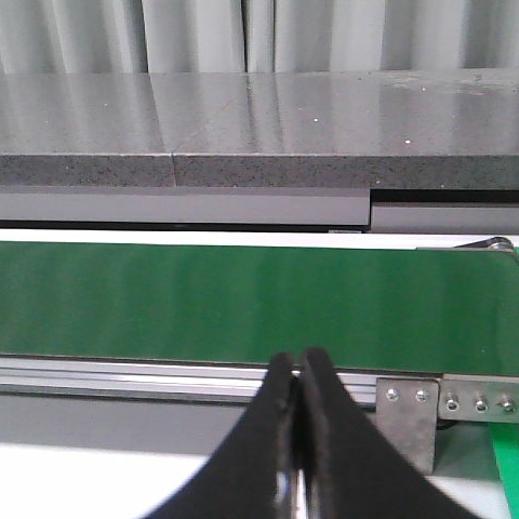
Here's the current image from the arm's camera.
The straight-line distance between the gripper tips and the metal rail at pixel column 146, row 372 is 8.6 inches.
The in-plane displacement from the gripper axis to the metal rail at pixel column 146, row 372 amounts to 3.5 inches to the left and 4.2 inches down.
